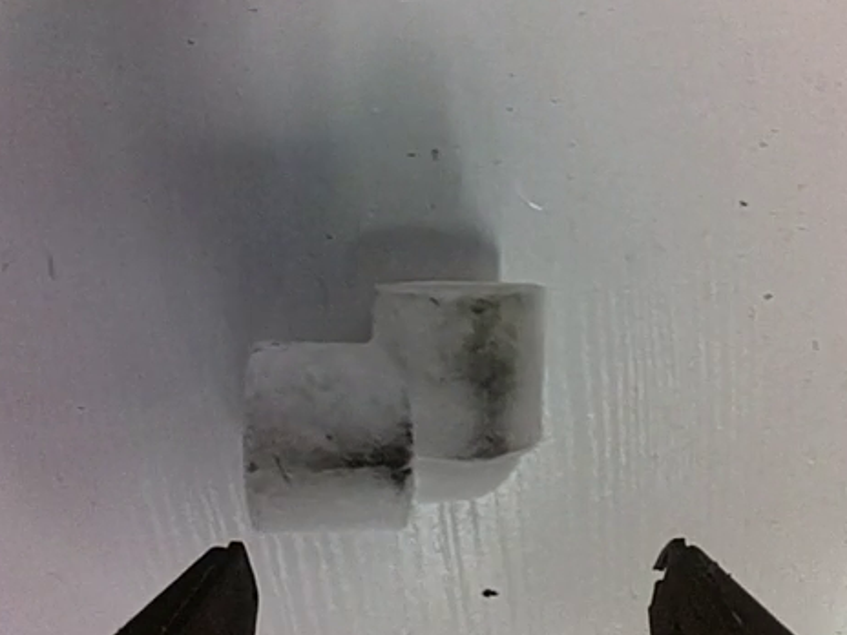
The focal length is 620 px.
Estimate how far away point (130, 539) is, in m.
0.127
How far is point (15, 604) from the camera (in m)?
0.120
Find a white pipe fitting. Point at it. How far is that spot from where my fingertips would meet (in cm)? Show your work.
Where the fingertips would meet: pixel (463, 578), depth ≈ 9.4 cm
White pipe fitting: pixel (442, 385), depth ≈ 10.6 cm
Forward = object depth − fingertip depth = 10.6 − 9.4 = 1.2 cm
Right of the fingertips ≈ -0.4 cm
Down from the fingertips ≈ -3.1 cm
Total distance = √(forward² + right² + down²) = √(1.2² + (-0.4)² + (-3.1)²) = 3.3 cm
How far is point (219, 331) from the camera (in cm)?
12.7
